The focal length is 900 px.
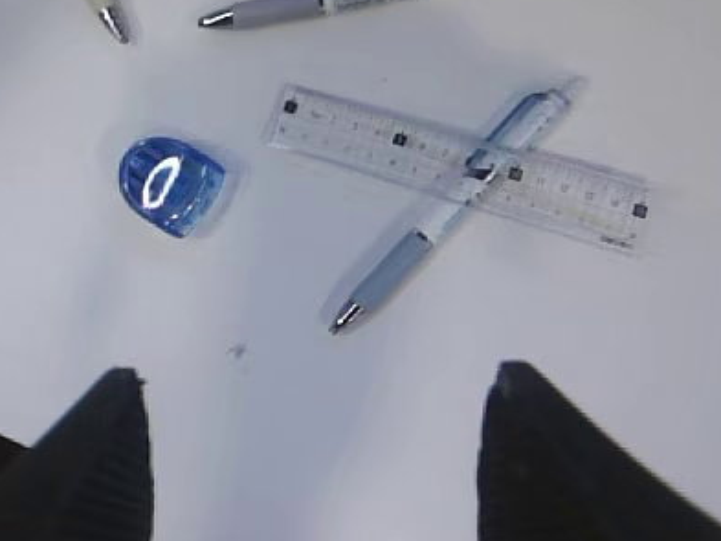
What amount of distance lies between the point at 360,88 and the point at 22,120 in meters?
0.149

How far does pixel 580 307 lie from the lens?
0.377 metres

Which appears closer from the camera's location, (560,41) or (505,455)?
(505,455)

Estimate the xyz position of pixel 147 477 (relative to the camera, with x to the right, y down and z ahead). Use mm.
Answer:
(-28, 27, 118)

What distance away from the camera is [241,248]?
1.252 ft

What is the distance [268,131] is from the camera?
0.383 m

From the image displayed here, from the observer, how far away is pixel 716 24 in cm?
38.2

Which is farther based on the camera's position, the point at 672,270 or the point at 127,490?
the point at 672,270

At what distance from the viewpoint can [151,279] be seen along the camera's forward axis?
38.2 cm

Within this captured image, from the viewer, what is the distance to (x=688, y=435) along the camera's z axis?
37.5 centimetres

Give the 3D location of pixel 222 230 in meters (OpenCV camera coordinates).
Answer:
(-0.059, -0.017, 0.382)

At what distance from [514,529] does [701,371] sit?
29.4 cm

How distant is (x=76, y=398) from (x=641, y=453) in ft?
0.764

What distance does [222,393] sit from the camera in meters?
0.380

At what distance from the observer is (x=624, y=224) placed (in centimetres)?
37.5

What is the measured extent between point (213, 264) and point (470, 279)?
108 millimetres

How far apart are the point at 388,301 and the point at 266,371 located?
58 mm

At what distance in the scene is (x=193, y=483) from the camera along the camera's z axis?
0.379 meters

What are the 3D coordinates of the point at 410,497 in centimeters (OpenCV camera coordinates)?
(2.0, 9.2, 37.6)

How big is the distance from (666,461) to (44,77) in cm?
30.6

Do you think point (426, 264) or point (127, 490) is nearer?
point (127, 490)
